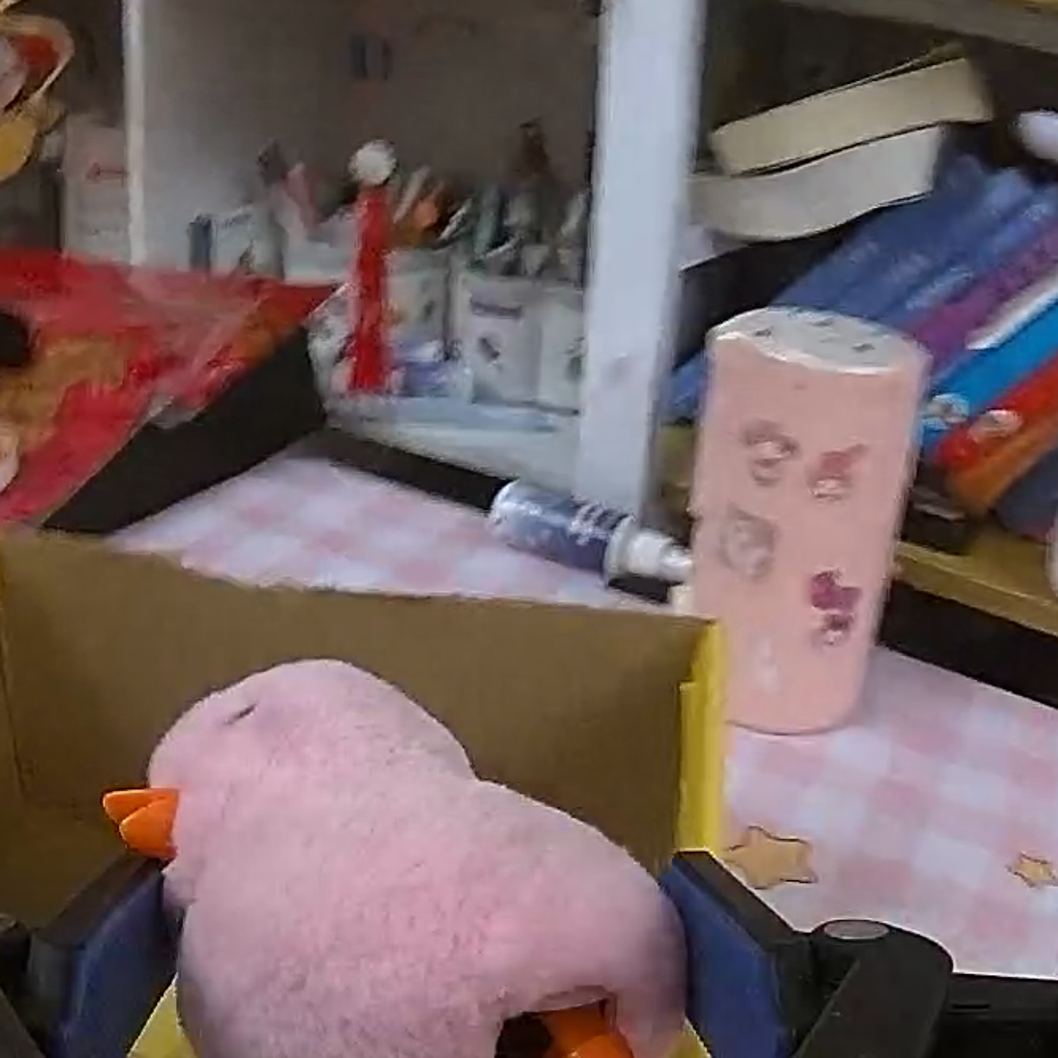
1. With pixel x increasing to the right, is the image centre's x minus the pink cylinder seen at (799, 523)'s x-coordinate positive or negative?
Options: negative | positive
negative
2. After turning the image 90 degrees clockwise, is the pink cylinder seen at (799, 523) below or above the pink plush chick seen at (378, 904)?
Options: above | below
below
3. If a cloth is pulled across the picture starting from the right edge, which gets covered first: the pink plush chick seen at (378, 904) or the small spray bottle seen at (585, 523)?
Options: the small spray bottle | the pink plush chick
the small spray bottle
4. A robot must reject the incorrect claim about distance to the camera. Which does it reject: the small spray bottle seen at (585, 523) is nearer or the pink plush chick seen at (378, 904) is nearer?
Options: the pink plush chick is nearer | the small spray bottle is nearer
the small spray bottle is nearer
